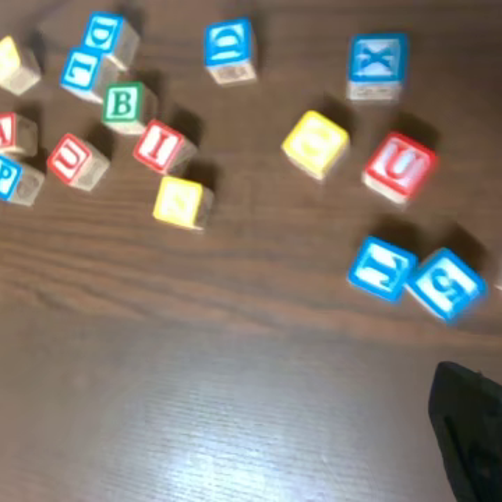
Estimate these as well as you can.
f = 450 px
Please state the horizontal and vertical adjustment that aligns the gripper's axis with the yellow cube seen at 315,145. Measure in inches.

right: 3.2 inches and up: 0.5 inches

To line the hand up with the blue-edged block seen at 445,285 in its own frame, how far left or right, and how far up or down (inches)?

right: 5.8 inches and down: 2.1 inches

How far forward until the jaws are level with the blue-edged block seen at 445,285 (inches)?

roughly 6.0 inches

